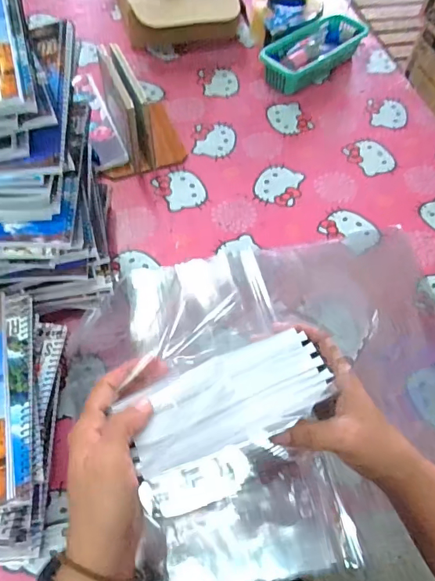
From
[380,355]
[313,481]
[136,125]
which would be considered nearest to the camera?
[313,481]

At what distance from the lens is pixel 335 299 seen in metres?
0.60

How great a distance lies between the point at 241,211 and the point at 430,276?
28.2 cm

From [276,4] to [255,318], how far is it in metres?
0.67

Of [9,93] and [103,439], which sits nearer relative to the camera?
[103,439]

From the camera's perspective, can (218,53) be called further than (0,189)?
Yes

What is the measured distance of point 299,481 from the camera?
46.7 cm

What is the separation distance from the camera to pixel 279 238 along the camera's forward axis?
64.9 cm

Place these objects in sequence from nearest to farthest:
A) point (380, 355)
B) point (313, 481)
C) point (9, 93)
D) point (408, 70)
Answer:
point (9, 93), point (313, 481), point (380, 355), point (408, 70)

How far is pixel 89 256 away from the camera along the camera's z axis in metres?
0.46

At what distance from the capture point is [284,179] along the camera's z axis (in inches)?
27.98

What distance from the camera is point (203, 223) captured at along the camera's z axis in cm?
65.7

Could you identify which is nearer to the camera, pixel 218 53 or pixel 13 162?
pixel 13 162

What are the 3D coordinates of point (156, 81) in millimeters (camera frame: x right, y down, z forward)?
(-110, -373, 830)

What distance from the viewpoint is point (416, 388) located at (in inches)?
20.93

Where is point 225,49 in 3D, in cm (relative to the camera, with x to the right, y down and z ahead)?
(1.4, -46.2, 90.0)

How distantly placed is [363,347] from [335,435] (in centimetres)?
27.3

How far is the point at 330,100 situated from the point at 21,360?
0.70 m

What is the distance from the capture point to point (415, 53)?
6.277ft

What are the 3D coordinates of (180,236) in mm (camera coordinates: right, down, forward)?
(-52, -75, 641)

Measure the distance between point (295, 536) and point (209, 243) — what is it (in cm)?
38.2

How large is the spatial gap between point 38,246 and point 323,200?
1.442 ft

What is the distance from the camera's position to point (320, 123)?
0.79m
